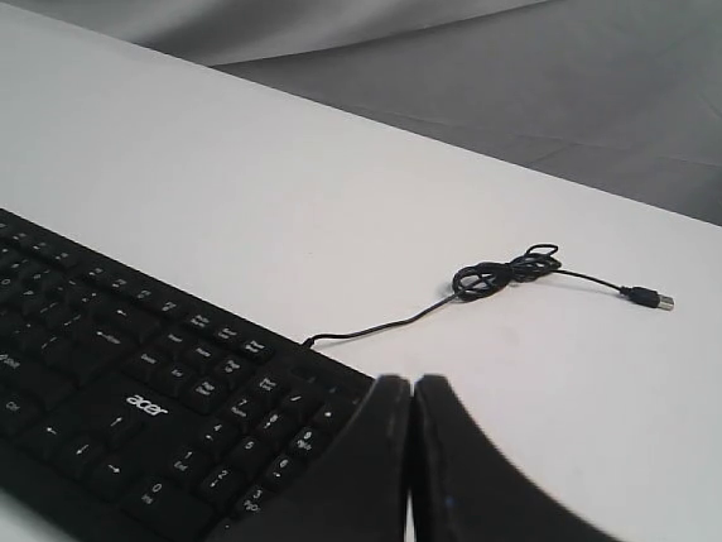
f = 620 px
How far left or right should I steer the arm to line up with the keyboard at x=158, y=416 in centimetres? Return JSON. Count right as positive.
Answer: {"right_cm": -11.8}
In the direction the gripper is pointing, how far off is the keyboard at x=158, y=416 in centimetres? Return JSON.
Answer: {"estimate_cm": 16.2}
